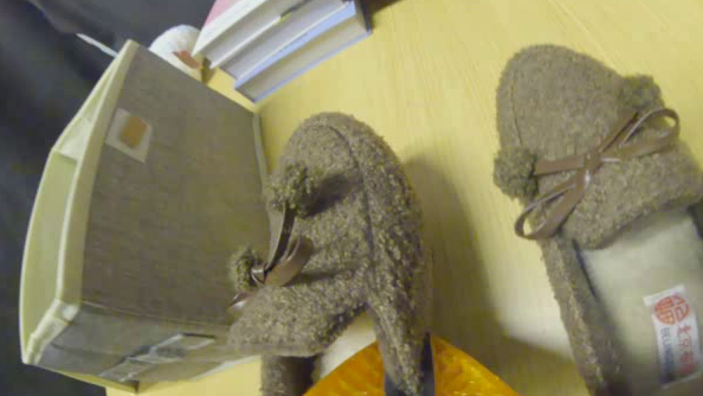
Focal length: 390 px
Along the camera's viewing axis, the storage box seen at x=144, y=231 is 19.3 cm out.
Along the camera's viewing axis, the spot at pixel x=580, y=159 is 13.1 cm out.
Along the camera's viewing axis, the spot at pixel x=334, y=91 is 36.6 cm out.
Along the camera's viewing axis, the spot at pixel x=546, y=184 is 14.4 cm out.
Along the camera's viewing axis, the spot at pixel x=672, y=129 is 10.8 cm out.
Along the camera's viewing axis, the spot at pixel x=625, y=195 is 11.0 cm out.
